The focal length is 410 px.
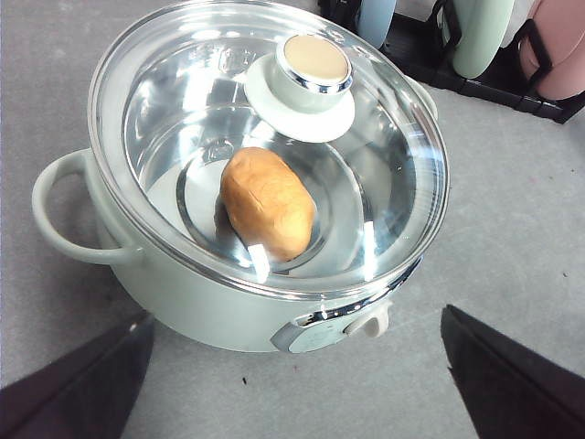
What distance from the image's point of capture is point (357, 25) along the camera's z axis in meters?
0.514

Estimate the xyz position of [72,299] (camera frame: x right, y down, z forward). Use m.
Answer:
(-0.177, 0.062, 0.319)

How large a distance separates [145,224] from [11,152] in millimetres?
234

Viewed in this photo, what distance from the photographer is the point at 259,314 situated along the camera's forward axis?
239 mm

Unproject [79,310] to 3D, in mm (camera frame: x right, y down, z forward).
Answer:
(-170, 69, 317)

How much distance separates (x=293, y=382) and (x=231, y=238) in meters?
0.128

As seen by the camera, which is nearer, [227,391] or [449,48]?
[227,391]

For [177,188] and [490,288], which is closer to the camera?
[177,188]

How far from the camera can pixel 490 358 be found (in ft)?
0.317

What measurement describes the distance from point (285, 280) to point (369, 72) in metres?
0.195

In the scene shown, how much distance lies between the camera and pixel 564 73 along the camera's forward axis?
0.584m

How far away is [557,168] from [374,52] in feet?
1.331

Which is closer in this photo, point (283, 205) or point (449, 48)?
point (283, 205)

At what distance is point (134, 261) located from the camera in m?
0.229

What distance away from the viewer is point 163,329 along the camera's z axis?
12.91 inches

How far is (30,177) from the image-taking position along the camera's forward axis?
35.6 centimetres

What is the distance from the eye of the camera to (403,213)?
0.310 meters
